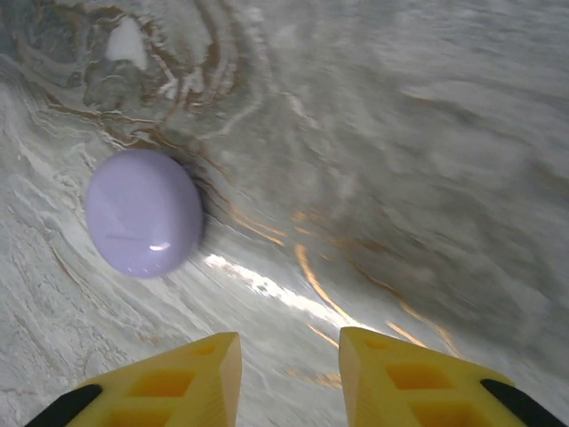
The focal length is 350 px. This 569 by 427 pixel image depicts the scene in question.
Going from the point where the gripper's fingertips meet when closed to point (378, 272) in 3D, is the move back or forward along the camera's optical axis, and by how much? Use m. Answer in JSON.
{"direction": "forward", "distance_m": 0.019}

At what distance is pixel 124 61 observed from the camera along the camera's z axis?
0.454 feet

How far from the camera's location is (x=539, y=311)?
0.315 feet

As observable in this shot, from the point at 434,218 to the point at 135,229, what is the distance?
0.101 meters

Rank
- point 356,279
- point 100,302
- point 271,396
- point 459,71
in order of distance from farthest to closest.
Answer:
point 100,302
point 271,396
point 356,279
point 459,71

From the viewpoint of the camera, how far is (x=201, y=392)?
0.062 m

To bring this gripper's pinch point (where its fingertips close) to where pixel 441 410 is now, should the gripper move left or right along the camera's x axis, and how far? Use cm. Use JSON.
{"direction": "right", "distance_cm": 2.6}

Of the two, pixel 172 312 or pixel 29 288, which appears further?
pixel 29 288

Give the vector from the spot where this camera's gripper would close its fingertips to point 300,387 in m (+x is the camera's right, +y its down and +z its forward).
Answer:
(0.005, 0.030, 0.037)

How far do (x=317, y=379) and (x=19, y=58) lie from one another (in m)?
0.195

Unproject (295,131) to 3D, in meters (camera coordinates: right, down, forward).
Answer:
(0.003, -0.027, 0.115)

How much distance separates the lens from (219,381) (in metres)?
0.068

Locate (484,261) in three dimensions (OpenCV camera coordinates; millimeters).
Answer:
(57, 14, 100)

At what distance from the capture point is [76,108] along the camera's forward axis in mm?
153

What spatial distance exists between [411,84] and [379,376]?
3.10 inches

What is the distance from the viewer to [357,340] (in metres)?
0.081

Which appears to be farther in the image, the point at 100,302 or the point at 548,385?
the point at 100,302

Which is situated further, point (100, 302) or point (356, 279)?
point (100, 302)

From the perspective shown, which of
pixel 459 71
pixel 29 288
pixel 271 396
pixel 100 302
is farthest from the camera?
pixel 29 288

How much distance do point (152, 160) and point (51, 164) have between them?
2.93 inches

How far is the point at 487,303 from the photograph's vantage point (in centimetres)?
10.1

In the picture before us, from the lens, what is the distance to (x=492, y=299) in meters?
0.100

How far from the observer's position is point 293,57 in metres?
0.112

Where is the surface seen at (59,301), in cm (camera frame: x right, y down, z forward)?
(-11.9, 4.6, 18.0)

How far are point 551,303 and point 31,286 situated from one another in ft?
0.761

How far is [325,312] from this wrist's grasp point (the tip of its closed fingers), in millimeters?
31
